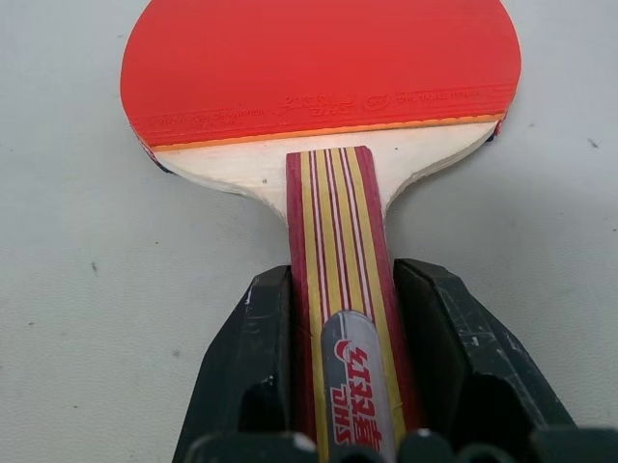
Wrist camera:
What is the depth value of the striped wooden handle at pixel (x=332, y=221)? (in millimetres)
approx. 106 millimetres
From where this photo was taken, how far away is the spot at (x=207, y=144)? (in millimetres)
approx. 131 millimetres
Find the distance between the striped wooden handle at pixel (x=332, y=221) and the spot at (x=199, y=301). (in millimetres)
approx. 44 millimetres
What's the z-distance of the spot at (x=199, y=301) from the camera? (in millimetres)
approx. 106 millimetres
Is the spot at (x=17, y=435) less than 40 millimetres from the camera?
nope
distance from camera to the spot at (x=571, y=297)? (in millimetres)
approx. 100 millimetres
